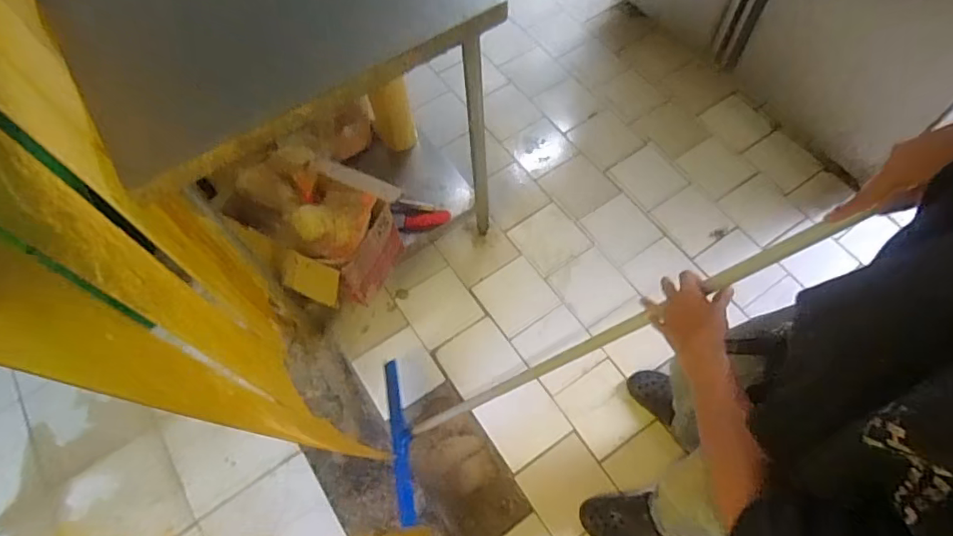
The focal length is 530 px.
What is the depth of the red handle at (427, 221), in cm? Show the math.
Opposite edges: (402, 224), (451, 218)
True size: about 14.1 cm
Size in the image = sqrt((451 - 402)^2 + (224 - 218)^2) = 49 px
Depth = focal length * true size / size in the image = 530 * 14.1 / 49 = 152.5 cm
